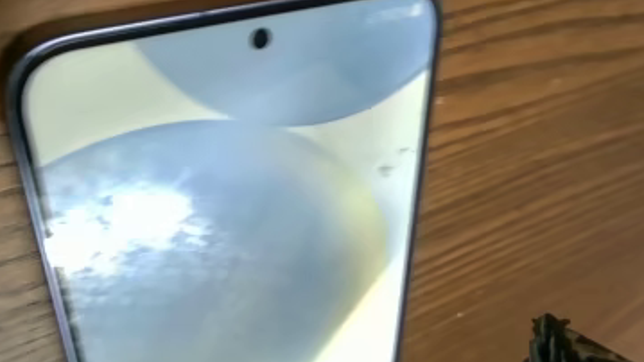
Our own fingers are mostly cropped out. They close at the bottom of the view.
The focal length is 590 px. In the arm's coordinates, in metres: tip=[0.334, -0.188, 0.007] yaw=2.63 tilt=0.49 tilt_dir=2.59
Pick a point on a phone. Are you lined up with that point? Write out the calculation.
Phone: at (217, 124)
Where the gripper would land: (204, 281)
Error right in the image ≈ 0.004 m
Error up in the image ≈ 0.032 m
Image right, in the arm's axes = (cos(yaw), sin(yaw)) = (cos(2.63), sin(2.63)) = (-0.872, 0.490)
Image up, in the arm's axes = (-sin(yaw), cos(yaw)) = (-0.490, -0.872)
Move = error right × image right + error up × image up = 0.004 × (-0.872, 0.490) + 0.032 × (-0.490, -0.872) = (-0.019, -0.026) m
Target = tip + move = (0.334, -0.188) + (-0.019, -0.026) = (0.315, -0.214) m
Length of the move = √((-0.019)² + (-0.026)²) = 0.032 m
Lined up (within 0.02 m)? 0.032 ≥ 0.02, so no
